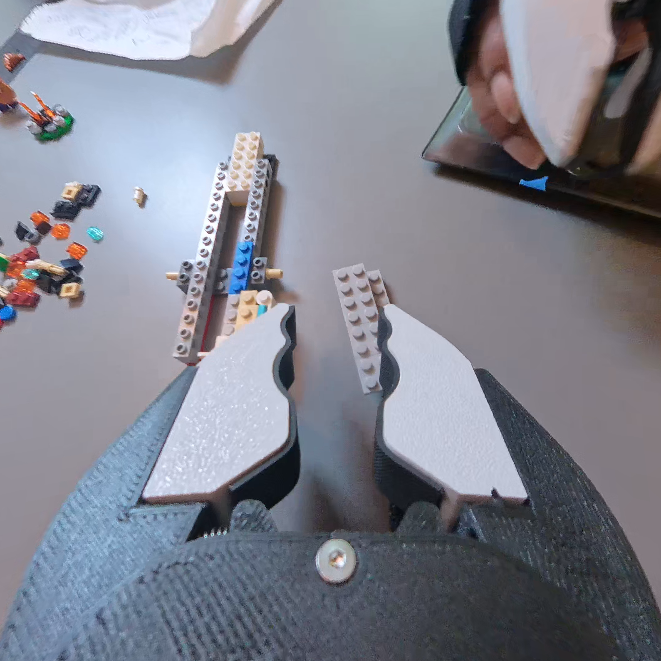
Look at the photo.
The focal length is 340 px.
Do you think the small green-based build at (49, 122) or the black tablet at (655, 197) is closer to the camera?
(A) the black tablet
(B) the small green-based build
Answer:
(A)
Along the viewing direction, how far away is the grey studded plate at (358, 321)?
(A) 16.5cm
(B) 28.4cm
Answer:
(A)
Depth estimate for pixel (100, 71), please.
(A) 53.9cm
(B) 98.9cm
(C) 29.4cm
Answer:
(C)
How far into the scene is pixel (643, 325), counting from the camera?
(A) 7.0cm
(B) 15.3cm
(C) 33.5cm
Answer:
(B)
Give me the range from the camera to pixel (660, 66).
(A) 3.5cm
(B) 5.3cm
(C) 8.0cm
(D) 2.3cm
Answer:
(C)
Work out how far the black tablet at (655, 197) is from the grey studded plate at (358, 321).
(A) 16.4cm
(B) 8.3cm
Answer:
(A)
